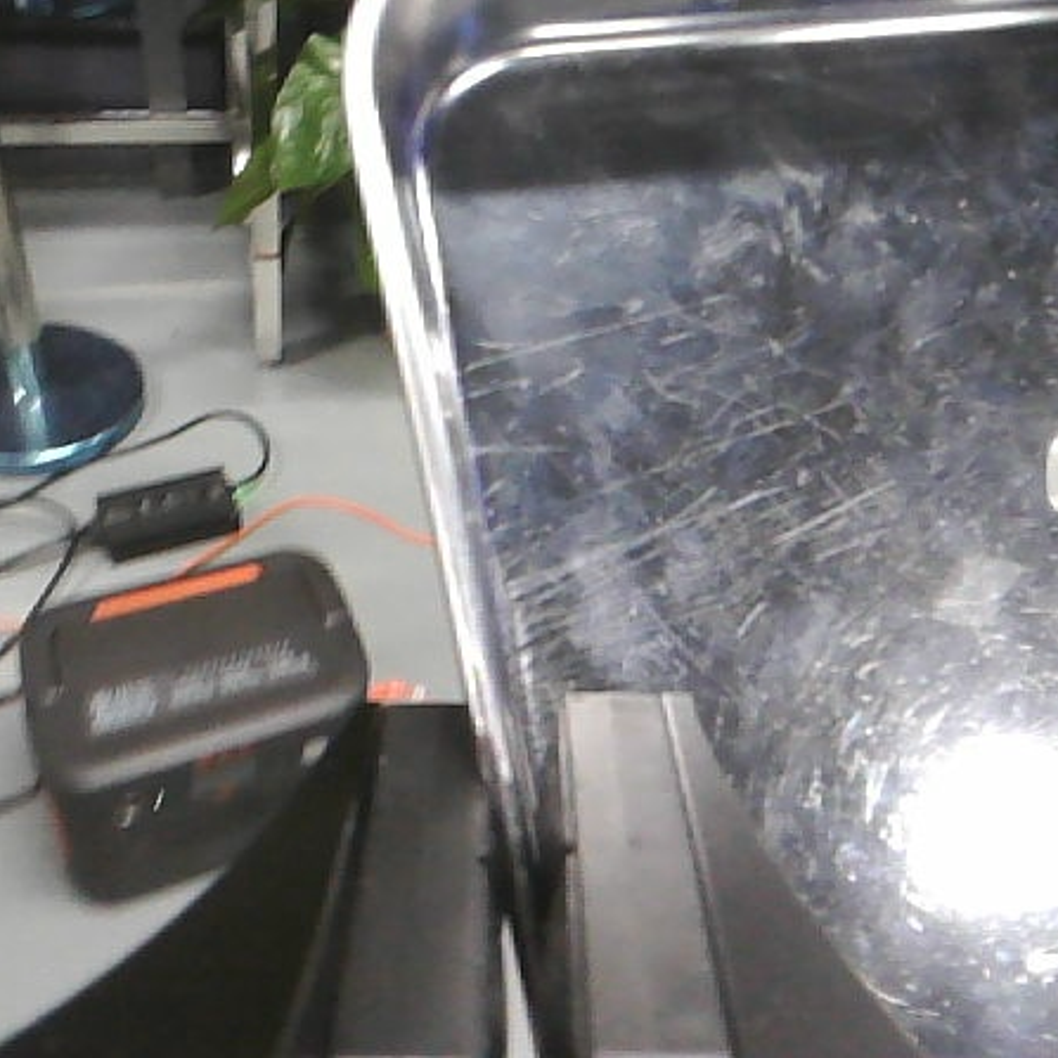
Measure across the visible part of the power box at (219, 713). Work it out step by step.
Real span ≈ 32.7 cm
Endpoints: (36, 770), (369, 668)
Span in the image = sqrt((369 - 36)^2 + (770 - 668)^2) = 348 px
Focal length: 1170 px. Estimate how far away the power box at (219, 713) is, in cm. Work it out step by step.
Distance = focal length * real span / span in the image = 1170 * 32.7 / 348 = 109.9 cm
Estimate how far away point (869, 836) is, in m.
0.162
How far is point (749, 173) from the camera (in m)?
0.184
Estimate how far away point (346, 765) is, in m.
0.104
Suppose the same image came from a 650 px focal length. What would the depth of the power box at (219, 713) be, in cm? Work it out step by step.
Distance = focal length * real span / span in the image = 650 * 32.7 / 348 = 61.1 cm
